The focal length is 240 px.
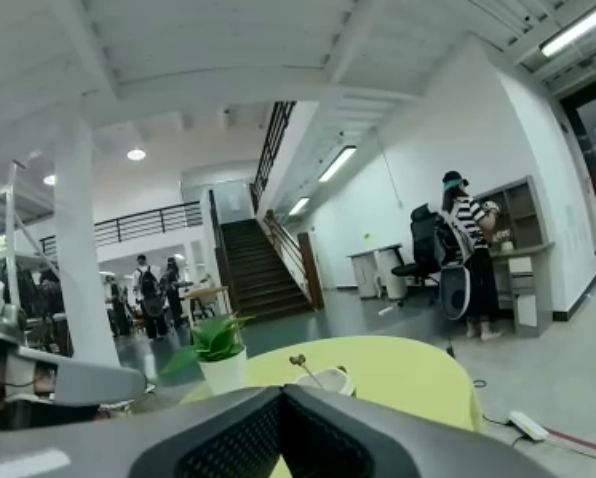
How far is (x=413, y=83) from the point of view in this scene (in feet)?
8.659

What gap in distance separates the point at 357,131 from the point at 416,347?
3.831 meters

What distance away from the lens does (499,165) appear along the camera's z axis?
198.5 cm

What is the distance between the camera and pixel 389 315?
8.181 ft

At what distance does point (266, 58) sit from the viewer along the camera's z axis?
2.008 metres

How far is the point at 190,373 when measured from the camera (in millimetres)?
1815

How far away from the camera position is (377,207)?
392.1 centimetres

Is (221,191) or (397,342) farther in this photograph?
(221,191)

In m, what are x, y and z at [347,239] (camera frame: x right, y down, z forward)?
(1.029, -0.008, 4.981)

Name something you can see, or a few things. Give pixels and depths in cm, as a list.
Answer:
- cup [333,379]: 37.1 cm

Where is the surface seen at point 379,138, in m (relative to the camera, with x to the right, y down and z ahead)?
(1.272, -1.583, 3.614)

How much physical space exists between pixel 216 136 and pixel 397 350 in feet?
26.461

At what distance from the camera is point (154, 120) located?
19.481 feet

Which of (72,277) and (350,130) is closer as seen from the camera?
(72,277)

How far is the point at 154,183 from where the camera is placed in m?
6.710

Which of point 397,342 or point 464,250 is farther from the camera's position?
point 464,250

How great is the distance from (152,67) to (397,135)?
3063 mm

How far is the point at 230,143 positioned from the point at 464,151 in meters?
6.694
